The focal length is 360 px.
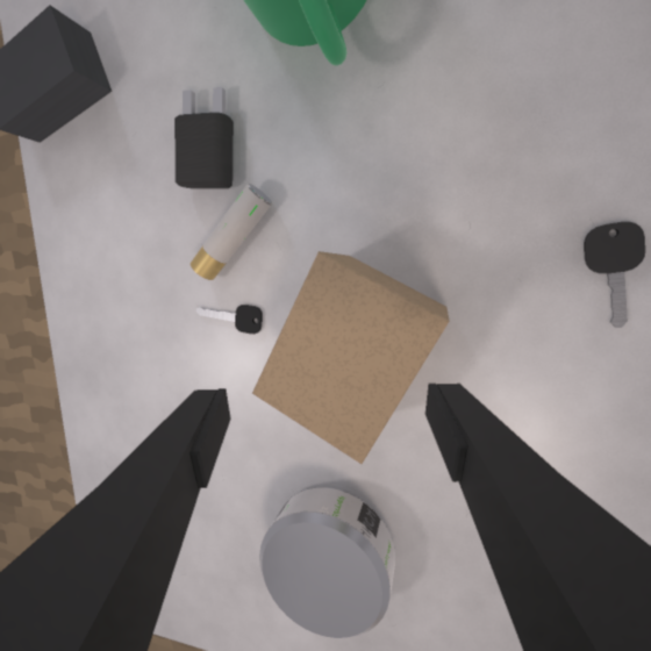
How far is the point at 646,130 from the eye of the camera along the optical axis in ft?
0.560

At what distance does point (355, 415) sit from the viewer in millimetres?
170

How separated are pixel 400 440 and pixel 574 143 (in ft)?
0.610

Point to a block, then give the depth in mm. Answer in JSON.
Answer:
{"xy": [49, 76], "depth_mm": 233}

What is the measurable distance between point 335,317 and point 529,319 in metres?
0.111

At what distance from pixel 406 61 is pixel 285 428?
0.233m

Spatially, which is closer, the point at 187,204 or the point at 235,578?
the point at 187,204

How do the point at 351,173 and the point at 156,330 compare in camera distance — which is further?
the point at 156,330

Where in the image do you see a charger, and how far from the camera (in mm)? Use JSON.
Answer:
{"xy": [204, 144], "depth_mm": 221}

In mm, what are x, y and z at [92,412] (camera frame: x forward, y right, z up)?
(306, -196, -73)

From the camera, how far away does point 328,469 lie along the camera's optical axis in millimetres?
248

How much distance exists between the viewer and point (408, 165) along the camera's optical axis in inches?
8.03

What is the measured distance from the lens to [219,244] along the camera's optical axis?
0.227 m

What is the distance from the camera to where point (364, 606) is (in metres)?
0.215

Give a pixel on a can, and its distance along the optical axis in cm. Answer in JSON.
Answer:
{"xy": [329, 563], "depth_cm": 21.7}

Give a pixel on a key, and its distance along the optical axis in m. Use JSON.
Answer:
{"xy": [240, 317], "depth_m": 0.247}

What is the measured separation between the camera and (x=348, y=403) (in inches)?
6.68

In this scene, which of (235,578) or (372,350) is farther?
(235,578)

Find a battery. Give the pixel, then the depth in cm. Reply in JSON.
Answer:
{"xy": [230, 231], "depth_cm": 22.3}

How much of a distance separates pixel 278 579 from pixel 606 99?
12.60 inches

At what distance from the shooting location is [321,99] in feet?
0.697

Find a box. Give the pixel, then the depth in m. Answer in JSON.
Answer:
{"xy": [349, 351], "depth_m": 0.166}

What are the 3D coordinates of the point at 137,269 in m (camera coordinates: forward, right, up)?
(0.270, -0.139, 0.042)
